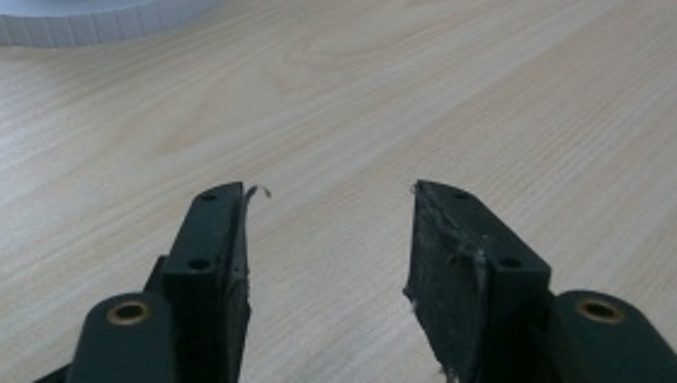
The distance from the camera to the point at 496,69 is 0.244 metres.
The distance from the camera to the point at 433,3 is 0.286 metres.
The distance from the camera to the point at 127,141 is 0.191 metres.
